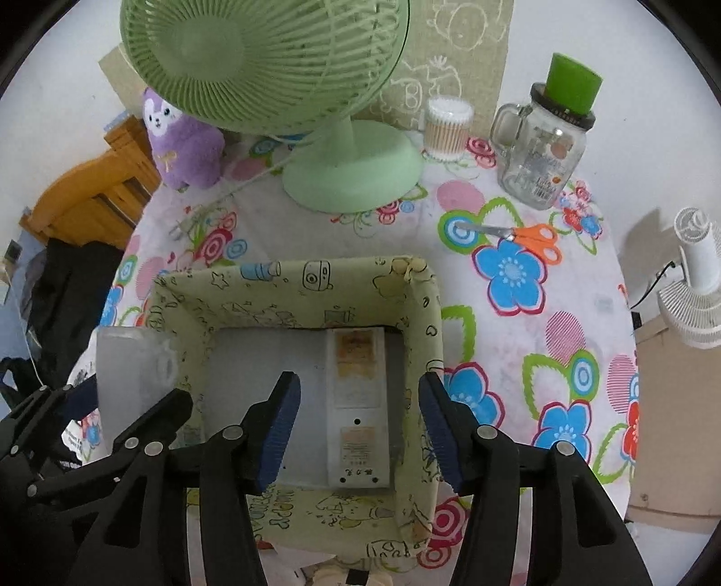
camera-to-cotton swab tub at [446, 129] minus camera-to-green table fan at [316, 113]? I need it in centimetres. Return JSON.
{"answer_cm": 10.2}
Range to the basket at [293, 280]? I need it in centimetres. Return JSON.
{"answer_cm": 15.8}
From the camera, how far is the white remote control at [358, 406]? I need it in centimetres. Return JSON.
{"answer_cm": 18.8}
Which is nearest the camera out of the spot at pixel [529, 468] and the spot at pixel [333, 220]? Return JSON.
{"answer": "spot at pixel [529, 468]"}
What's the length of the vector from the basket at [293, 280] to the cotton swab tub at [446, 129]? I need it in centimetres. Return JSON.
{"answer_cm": 25.9}
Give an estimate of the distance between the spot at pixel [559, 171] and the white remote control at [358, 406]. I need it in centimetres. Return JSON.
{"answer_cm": 29.5}
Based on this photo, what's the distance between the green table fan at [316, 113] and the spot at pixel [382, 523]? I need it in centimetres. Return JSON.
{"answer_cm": 26.3}
